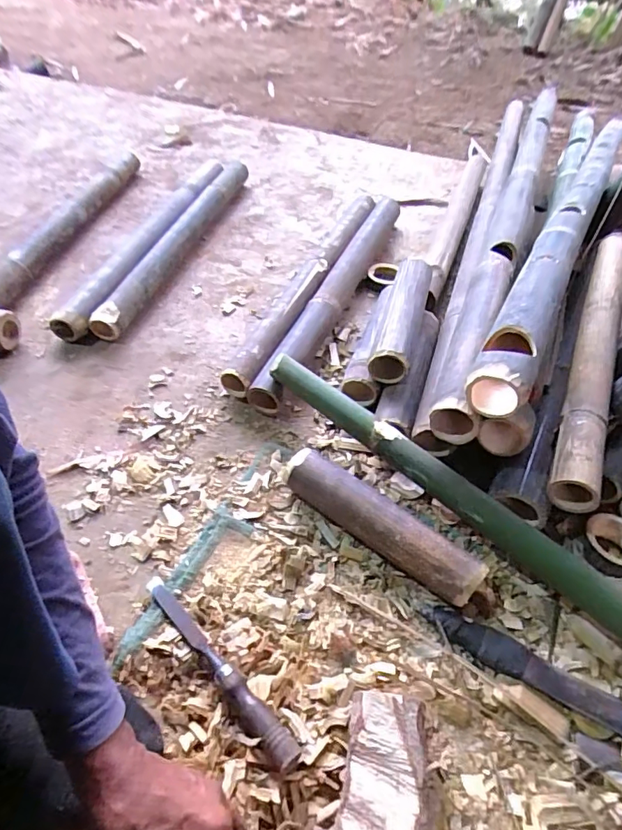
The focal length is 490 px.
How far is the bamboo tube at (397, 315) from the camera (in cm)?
78.0
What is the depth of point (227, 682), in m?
0.497
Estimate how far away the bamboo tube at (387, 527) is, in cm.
60.9
